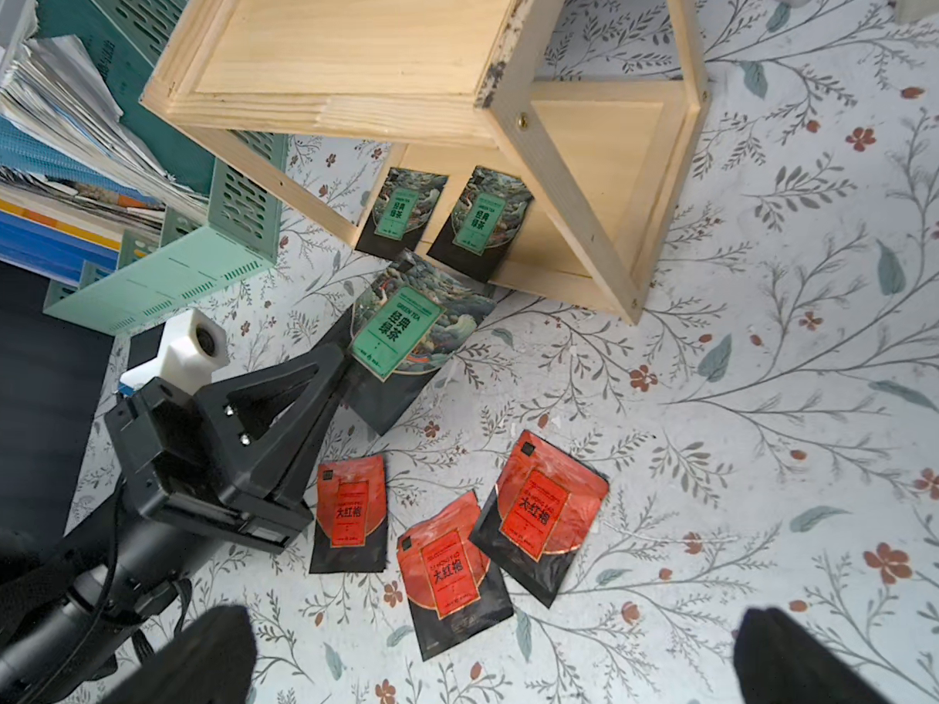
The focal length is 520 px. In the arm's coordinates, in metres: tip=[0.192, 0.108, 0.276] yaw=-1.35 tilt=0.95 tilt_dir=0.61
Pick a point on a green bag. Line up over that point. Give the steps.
Green bag: pixel (402, 334)
Going straight down, the gripper lands at: (709, 590)
Error right in the image ~ -0.118 m
Error up in the image ~ 0.118 m
Image right, in the arm's axes = (cos(yaw), sin(yaw)) = (cos(-1.35), sin(-1.35)) = (0.219, -0.976)
Image up, in the arm's axes = (-sin(yaw), cos(yaw)) = (0.976, 0.219)
Move = error right * image right + error up * image up = -0.118 * (0.219, -0.976) + 0.118 * (0.976, 0.219) = (0.089, 0.141) m
New position = tip + move = (0.192, 0.108) + (0.089, 0.141) = (0.281, 0.249) m
Distance to move = sqrt(0.089**2 + 0.141**2) = 0.167 m
Lined up before moving (within 0.02 m)? 0.167 >= 0.02, so no
